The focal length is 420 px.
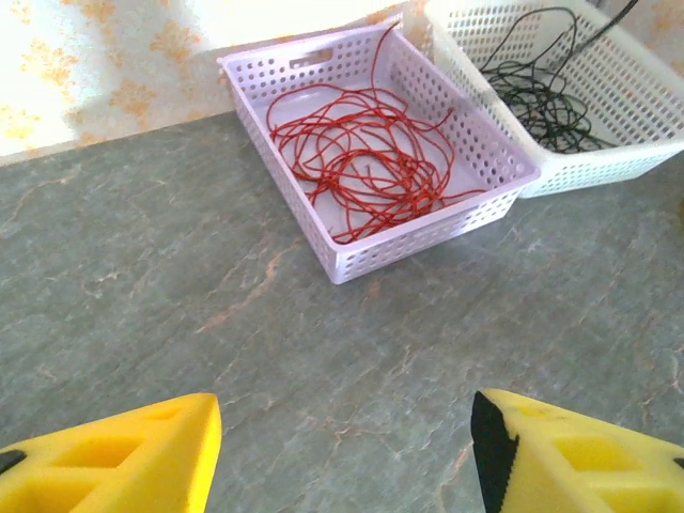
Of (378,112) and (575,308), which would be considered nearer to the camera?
(575,308)

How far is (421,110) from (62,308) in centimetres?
50.4

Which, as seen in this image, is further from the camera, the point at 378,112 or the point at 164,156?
the point at 378,112

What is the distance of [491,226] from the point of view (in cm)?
50.8

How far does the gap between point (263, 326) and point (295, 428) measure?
10.2cm

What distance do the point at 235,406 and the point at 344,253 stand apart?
16.8 cm

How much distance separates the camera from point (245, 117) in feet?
1.736

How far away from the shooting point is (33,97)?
0.499 metres

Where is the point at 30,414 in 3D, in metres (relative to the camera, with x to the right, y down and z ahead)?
(-0.265, 0.136, 0.360)

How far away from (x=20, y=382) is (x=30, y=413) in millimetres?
33

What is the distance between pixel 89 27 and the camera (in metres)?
0.469

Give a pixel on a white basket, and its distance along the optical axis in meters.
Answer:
(609, 176), 0.524 meters

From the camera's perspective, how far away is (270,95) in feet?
1.963

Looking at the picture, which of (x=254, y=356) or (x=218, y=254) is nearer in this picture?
(x=254, y=356)

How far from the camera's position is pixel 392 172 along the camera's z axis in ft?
1.775

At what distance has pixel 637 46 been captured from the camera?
563 millimetres

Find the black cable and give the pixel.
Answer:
[540,102]

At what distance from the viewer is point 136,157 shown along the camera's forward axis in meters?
0.540

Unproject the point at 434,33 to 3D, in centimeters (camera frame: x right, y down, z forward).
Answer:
(13.5, -30.9, 57.7)
